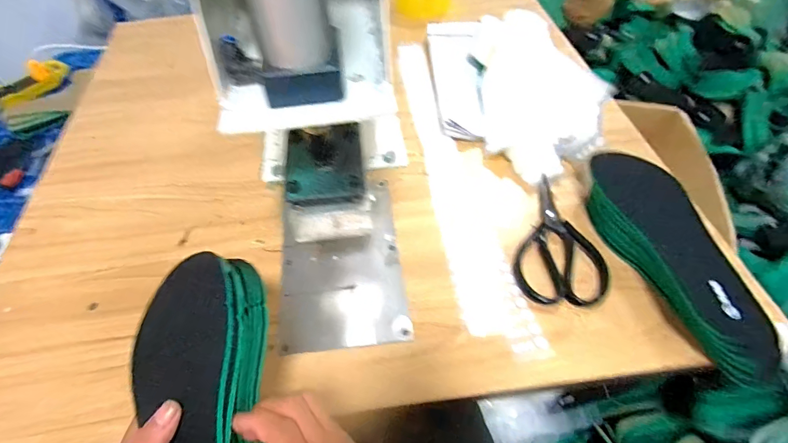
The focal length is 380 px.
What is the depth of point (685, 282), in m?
0.387
